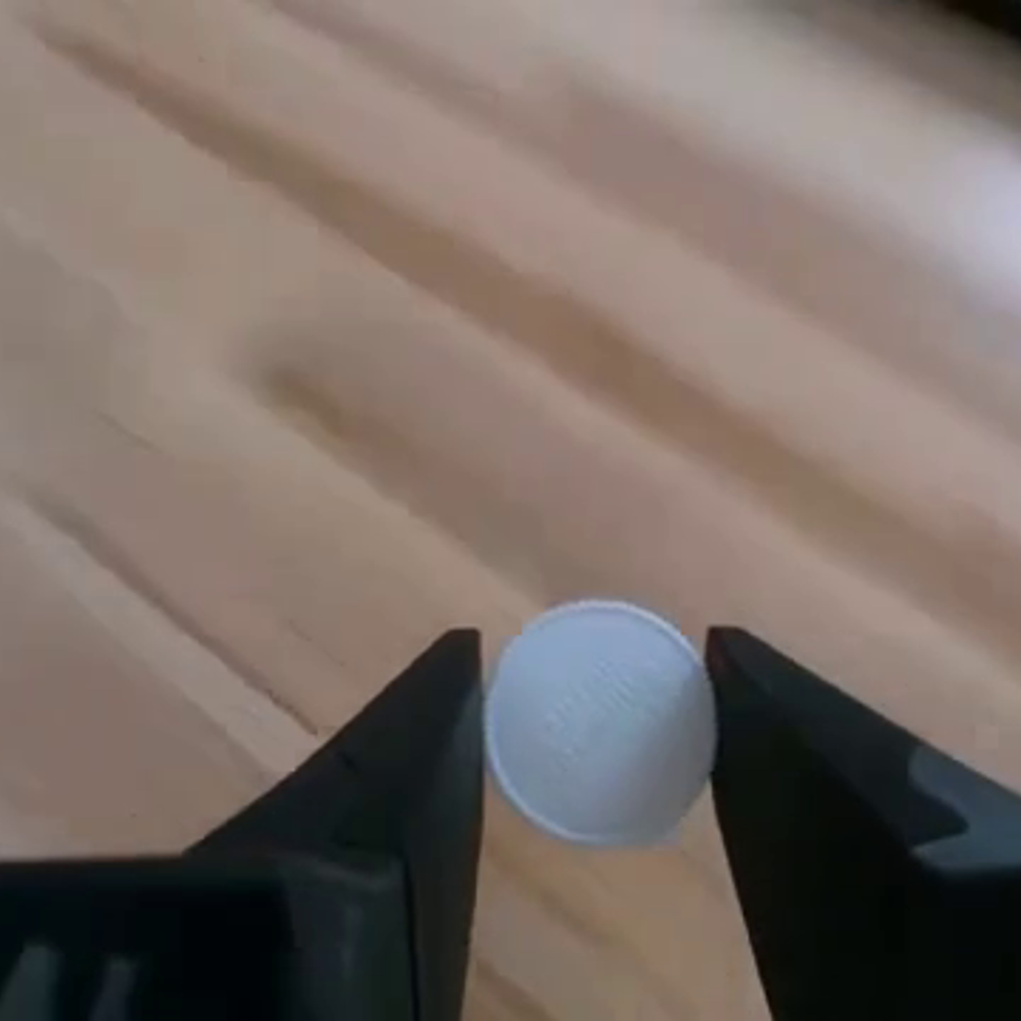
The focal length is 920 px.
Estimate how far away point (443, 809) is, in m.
0.072
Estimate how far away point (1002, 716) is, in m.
0.176
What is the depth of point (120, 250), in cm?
21.3
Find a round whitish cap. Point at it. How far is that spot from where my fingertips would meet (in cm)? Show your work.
Where the fingertips would meet: at (607, 666), depth: about 10.9 cm
Round whitish cap: at (602, 696), depth: about 9.6 cm
Forward = object depth - fingertip depth = 9.6 - 10.9 = -1.3 cm
Right of the fingertips: about -0.2 cm
Down from the fingertips: about 0.1 cm
Distance = sqrt(forward^2 + right^2 + down^2) = sqrt((-1.3)^2 + (-0.2)^2 + 0.1^2) = 1.3 cm
